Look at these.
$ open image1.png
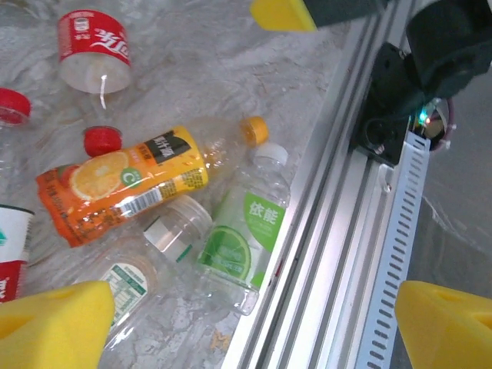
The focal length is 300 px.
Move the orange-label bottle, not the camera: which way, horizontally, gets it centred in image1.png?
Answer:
right
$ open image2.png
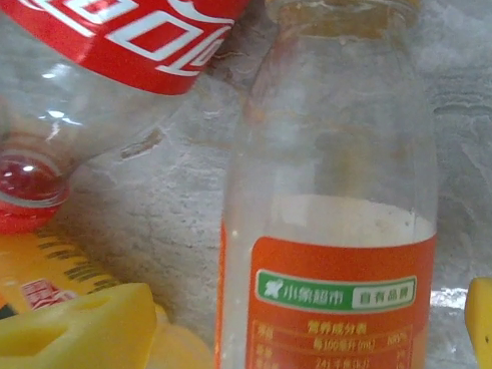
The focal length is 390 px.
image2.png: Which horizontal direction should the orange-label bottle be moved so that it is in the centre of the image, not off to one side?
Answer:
left
